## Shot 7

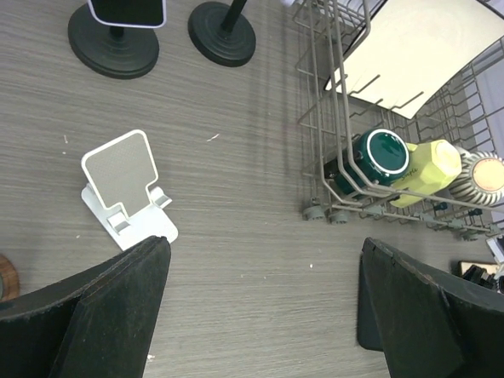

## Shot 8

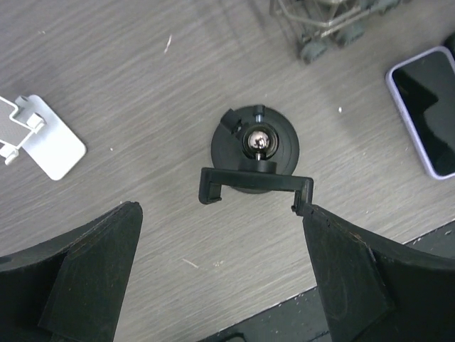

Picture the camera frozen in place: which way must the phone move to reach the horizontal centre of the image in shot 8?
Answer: left
